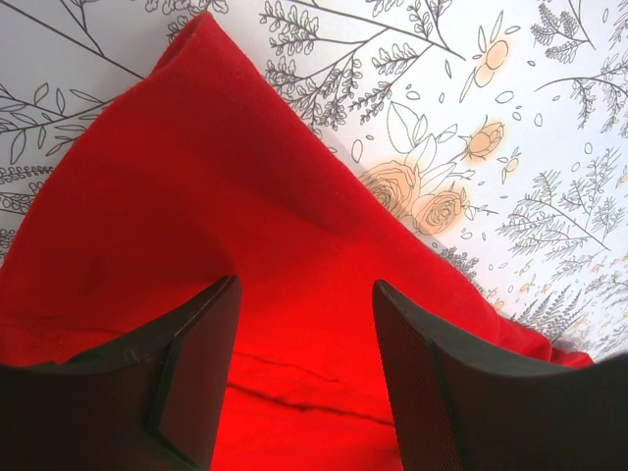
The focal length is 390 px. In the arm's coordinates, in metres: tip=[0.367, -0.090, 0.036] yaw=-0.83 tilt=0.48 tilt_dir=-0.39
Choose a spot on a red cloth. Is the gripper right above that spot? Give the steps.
Red cloth: at (197, 182)
Where the gripper would land: (286, 259)
Gap right in the image ≈ -0.030 m
Gap up in the image ≈ 0.045 m
Image right, in the arm's axes = (cos(yaw), sin(yaw)) = (cos(-0.83), sin(-0.83)) = (0.675, -0.738)
Image up, in the arm's axes = (-sin(yaw), cos(yaw)) = (0.738, 0.675)
Move = gap right · image right + gap up · image up = -0.030 · (0.675, -0.738) + 0.045 · (0.738, 0.675) = (0.013, 0.053) m
New position = tip + move = (0.367, -0.090) + (0.013, 0.053) = (0.380, -0.037) m
Length of the move = √(0.013² + 0.053²) = 0.055 m
Lined up (within 0.02 m)? 0.055 ≥ 0.02, so no
